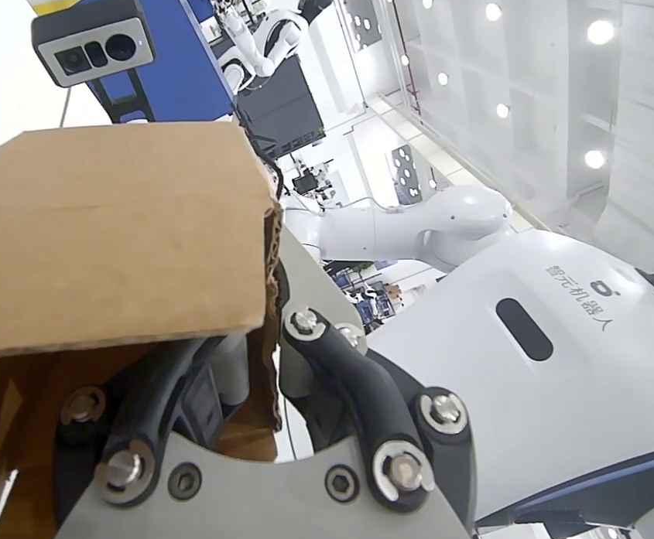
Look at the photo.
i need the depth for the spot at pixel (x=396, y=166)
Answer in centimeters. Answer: approx. 662.5 centimetres
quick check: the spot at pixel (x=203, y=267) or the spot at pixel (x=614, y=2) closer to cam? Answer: the spot at pixel (x=203, y=267)
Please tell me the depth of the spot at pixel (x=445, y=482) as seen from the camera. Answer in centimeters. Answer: approx. 7.2 centimetres
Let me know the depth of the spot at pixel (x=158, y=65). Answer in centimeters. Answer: approx. 126.5 centimetres
